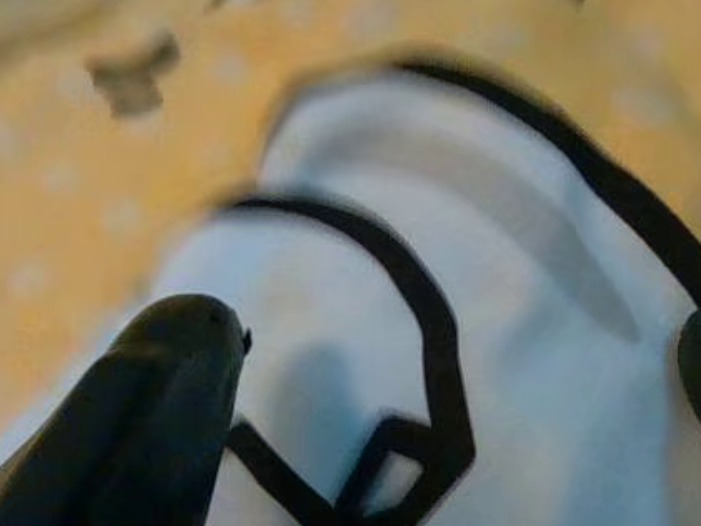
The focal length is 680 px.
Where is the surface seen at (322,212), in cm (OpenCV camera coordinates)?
(-0.6, -1.0, 13.9)

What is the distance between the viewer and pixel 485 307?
0.119 metres

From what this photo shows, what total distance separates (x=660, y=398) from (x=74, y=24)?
0.202 metres

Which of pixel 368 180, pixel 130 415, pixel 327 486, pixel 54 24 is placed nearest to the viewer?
pixel 130 415

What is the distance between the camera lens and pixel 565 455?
103 mm

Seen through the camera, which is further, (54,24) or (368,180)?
(54,24)

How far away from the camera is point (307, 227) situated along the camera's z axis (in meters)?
0.138

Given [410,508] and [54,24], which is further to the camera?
[54,24]

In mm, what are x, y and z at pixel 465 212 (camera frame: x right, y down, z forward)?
(22, -10, 129)

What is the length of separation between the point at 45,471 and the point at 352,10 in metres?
0.144

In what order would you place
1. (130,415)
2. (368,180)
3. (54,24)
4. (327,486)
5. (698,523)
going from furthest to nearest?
(54,24) > (368,180) > (327,486) > (698,523) > (130,415)

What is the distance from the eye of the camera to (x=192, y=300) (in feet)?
0.327

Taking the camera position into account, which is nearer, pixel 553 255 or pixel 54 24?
pixel 553 255

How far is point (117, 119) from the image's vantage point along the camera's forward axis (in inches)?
7.56

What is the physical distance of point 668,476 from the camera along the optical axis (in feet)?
0.320

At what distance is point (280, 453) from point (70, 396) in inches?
2.09

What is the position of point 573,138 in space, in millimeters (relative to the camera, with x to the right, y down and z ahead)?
(45, -25, 133)

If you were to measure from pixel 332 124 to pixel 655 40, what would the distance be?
0.079m

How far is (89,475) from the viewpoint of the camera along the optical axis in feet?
0.207

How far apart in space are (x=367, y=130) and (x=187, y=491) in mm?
85

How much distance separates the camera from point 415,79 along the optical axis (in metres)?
0.145

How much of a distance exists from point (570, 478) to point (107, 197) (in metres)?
0.133

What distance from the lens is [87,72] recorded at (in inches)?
8.12
